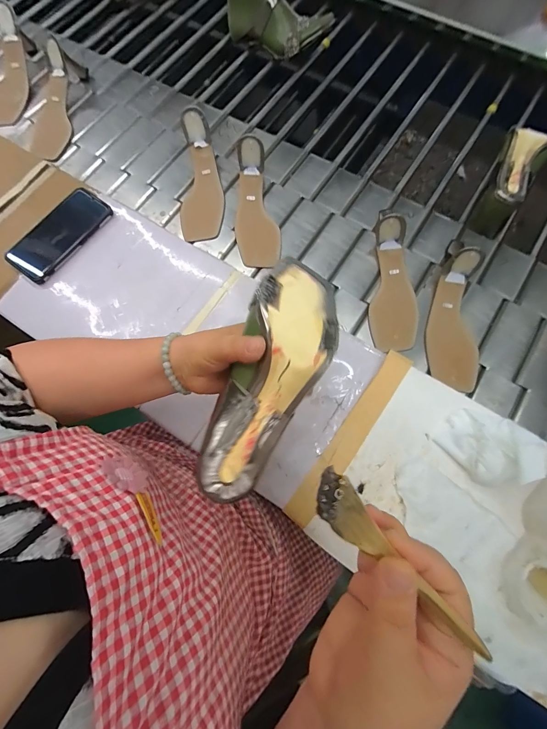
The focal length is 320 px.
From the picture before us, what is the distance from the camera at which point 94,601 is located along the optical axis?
169mm

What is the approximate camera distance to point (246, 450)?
26.6 cm

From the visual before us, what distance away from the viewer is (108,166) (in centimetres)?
60.8

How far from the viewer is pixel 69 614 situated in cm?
18.0

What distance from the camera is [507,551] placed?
362mm

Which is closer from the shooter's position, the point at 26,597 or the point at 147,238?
the point at 26,597

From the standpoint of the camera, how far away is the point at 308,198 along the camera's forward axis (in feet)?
1.90

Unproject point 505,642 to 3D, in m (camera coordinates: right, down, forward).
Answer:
(0.246, 0.295, 0.338)

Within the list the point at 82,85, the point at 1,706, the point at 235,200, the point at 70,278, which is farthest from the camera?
the point at 82,85

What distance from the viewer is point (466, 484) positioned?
15.12 inches

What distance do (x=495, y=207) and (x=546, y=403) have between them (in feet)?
1.05

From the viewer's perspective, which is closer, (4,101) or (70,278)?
(70,278)

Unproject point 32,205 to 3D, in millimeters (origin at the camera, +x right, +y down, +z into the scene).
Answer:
(-396, -262, 523)

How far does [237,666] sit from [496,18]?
1388 millimetres

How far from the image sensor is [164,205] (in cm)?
57.8

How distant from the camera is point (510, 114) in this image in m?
0.69

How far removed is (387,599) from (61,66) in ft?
3.13

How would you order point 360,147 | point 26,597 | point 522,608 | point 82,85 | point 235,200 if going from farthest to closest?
point 360,147, point 82,85, point 235,200, point 522,608, point 26,597

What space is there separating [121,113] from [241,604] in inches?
33.57

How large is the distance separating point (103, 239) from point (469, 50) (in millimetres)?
849

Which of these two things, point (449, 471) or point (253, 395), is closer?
point (253, 395)

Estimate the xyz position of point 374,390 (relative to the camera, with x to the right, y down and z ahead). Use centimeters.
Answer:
(13.3, 3.4, 41.9)

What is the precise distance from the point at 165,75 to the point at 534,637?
110.8 cm
